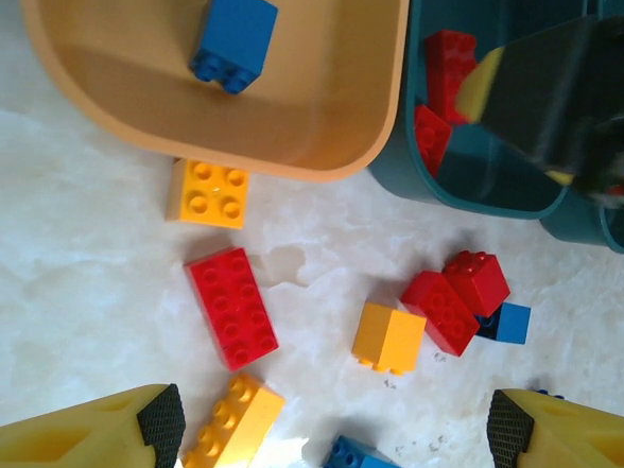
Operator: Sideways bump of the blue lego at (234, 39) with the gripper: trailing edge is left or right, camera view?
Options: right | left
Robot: right
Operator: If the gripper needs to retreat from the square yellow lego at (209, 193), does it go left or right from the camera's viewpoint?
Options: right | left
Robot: right
